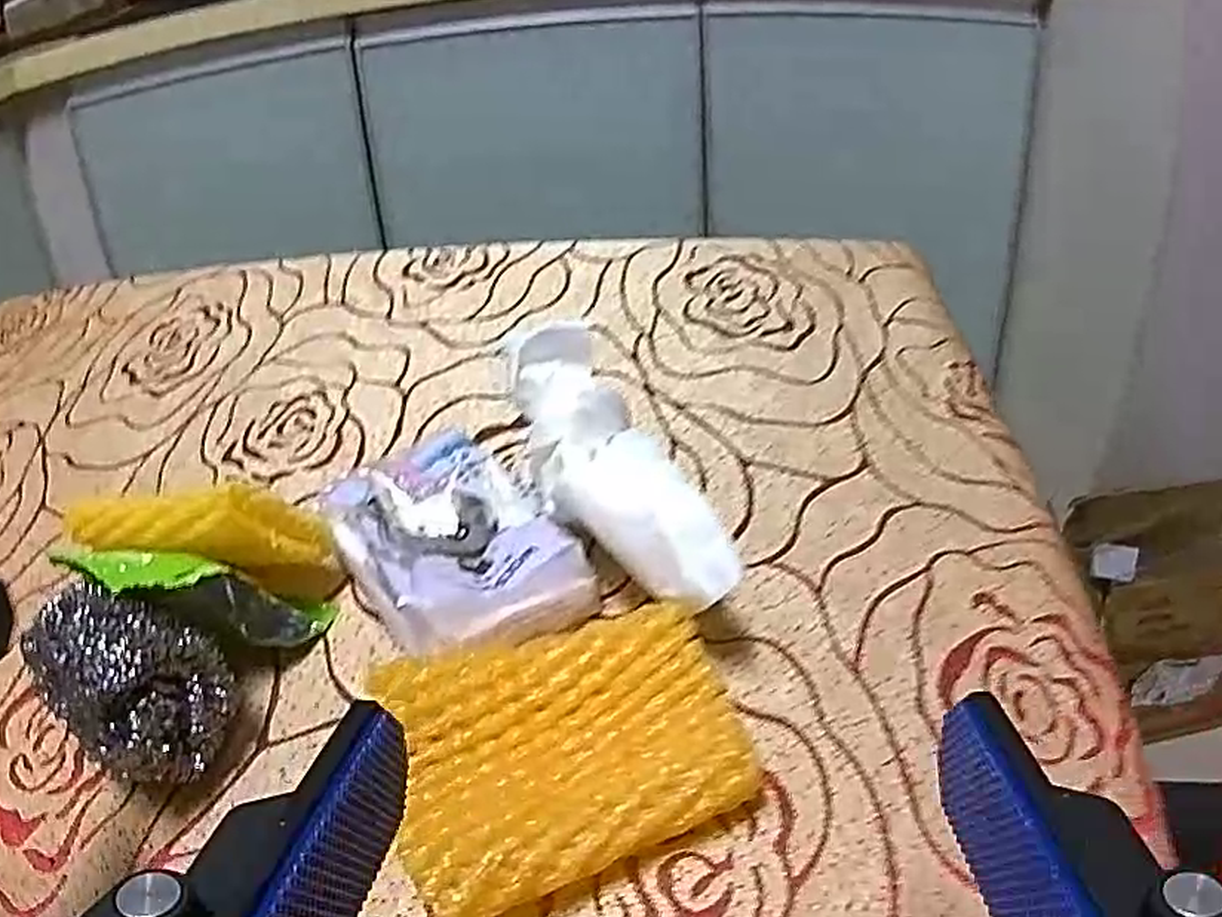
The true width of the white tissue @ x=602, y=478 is 3.3 cm.
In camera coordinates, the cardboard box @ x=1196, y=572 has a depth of 90.4 cm.
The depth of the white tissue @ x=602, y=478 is 22.6 cm.
